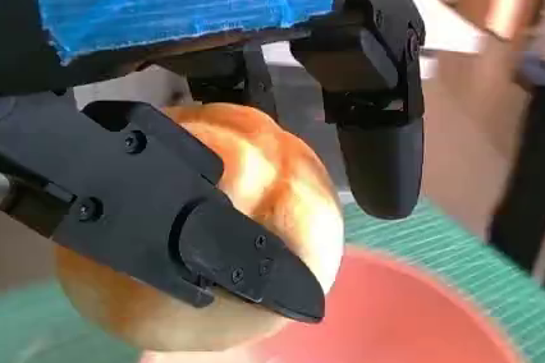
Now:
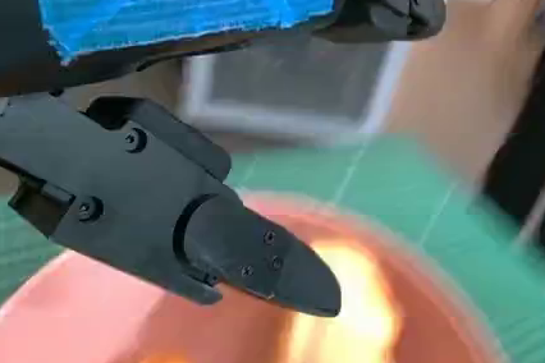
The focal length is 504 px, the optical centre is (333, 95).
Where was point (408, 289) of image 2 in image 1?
[437, 298]
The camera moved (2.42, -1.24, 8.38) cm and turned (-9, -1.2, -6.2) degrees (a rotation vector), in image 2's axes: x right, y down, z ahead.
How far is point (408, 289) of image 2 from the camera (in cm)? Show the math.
Match in image 1: (437, 298)
Lens distortion: small
Corrected for the turn = (437, 298) rotated by (9, 1.2, 6.2) degrees = (425, 221)
Shift in y = 221 - 289 = -68 px
Pixels from centre = 221 - 95 = 126 px
Depth = (focal length * move down - pixels from centre * move ahead) / shift = (504 * (-1.24) - 126 * 8.38) / (-68) = (-624.96 - 1055.88) / (-68) = -1680.84 / (-68) = 24.7 cm
